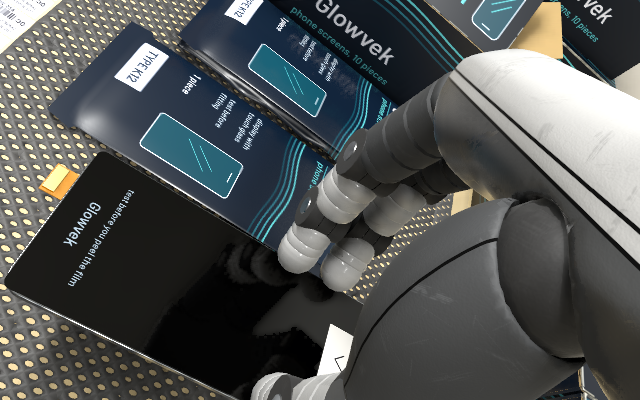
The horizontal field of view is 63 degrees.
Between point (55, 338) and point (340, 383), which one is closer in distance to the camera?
point (340, 383)

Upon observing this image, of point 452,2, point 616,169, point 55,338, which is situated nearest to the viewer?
point 616,169

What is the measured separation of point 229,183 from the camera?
326mm

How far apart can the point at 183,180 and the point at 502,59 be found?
21.1 cm

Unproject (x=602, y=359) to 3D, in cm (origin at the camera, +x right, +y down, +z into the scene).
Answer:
(4.5, 2.6, 8.5)

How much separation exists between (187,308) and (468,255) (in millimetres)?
148

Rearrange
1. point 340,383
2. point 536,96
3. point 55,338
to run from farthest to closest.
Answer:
point 55,338 > point 340,383 > point 536,96

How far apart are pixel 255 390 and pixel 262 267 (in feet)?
0.196

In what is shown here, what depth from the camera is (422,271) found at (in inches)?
4.31

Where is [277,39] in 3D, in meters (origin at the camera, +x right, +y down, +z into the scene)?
(-0.032, -0.120, 0.394)

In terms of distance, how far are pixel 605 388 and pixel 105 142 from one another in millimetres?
274

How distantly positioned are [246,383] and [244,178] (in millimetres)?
147

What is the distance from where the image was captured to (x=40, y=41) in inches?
11.99

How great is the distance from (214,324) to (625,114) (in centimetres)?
17.4

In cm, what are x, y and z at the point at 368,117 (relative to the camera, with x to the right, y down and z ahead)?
(3.8, -6.5, 41.8)

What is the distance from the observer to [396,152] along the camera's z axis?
0.195 metres

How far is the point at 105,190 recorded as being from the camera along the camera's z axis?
0.730 feet

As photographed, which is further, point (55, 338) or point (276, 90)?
point (276, 90)

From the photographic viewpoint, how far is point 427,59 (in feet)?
1.382

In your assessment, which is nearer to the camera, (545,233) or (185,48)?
(545,233)

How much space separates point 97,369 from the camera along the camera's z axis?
0.807 ft

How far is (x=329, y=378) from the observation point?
0.159 meters

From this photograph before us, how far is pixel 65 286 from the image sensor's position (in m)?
0.197
